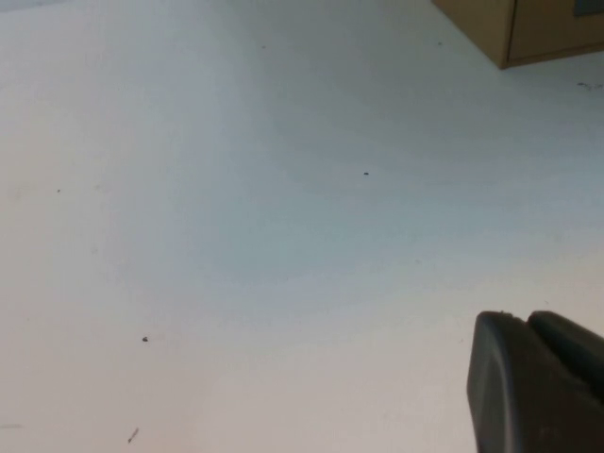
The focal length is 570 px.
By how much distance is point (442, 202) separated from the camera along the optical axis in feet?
0.998

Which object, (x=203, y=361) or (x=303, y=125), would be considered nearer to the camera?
(x=203, y=361)

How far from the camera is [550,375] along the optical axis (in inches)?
3.50

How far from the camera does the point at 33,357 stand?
0.263m

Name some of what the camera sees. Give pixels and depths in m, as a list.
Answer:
- box (528,28): 0.364 m

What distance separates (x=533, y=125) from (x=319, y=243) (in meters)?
0.155

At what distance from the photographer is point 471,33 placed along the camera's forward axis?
0.406 meters

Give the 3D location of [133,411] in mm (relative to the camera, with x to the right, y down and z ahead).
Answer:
(-67, 73, 237)

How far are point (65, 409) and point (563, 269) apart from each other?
0.227m

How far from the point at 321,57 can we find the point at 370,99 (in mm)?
74

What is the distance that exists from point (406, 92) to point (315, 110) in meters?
0.063

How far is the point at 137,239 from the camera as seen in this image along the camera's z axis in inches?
12.20

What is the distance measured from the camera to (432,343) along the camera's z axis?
0.800 ft

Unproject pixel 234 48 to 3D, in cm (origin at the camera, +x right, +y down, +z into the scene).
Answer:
(-5.0, -15.0, 46.3)

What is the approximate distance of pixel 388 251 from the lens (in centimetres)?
28.3

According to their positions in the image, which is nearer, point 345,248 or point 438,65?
point 345,248

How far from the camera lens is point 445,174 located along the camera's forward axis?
0.321 metres
